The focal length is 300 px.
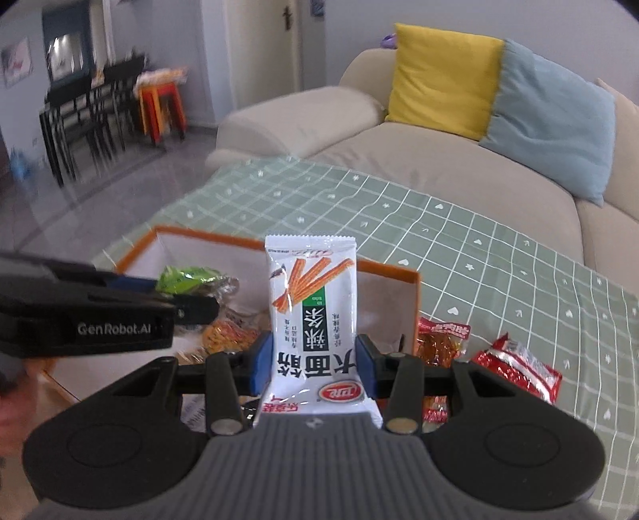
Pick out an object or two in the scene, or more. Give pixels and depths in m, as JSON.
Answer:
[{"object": "green grid-pattern tablecloth", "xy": [479, 240], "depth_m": 0.468}]

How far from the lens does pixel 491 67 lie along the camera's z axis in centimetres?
67.1

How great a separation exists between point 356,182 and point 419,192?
0.436 feet

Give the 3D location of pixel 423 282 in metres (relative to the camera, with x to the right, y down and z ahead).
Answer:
(0.151, 0.017, 0.402)

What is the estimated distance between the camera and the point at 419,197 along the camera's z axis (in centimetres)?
56.8

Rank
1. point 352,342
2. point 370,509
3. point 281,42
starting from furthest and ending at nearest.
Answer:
point 281,42
point 352,342
point 370,509

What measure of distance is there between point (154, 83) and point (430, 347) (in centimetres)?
242.5

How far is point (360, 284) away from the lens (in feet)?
0.910

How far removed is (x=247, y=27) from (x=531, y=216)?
8.027 feet

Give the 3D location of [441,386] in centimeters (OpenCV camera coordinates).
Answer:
(3.7, 3.5, 7.9)

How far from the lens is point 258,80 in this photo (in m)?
2.185

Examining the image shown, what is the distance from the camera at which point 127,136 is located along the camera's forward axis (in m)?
2.360

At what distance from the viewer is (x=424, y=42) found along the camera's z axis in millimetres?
755

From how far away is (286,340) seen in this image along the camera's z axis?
0.483 feet

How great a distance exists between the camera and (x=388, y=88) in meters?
0.993

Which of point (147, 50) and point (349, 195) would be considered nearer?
point (349, 195)

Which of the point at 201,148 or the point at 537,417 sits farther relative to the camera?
the point at 201,148

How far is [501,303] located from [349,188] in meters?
0.369
